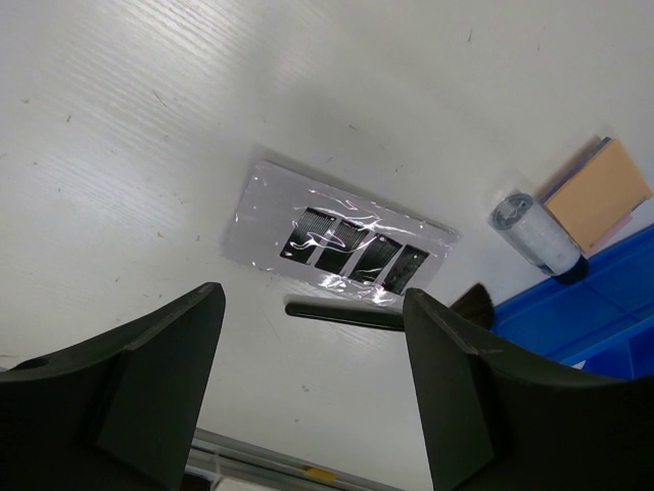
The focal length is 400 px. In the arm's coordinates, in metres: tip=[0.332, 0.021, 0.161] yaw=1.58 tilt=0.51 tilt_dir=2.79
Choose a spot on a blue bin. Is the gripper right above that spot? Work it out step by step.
Blue bin: at (596, 321)
Spot straight below the gripper: (278, 191)
Gap right in the image ≈ 0.233 m
Gap up in the image ≈ -0.096 m
Image right, in the arm's axes = (cos(yaw), sin(yaw)) = (cos(1.58), sin(1.58)) = (-0.009, 1.000)
Image up, in the arm's axes = (-sin(yaw), cos(yaw)) = (-1.000, -0.009)
Move = gap right × image right + gap up × image up = 0.233 × (-0.009, 1.000) + (-0.096) × (-1.000, -0.009) = (0.094, 0.234) m
Goal = tip + move = (0.332, 0.021) + (0.094, 0.234) = (0.426, 0.255) m
Length of the move = √(0.094² + 0.234²) = 0.252 m
Lined up (within 0.02 m)? 0.252 ≥ 0.02, so no
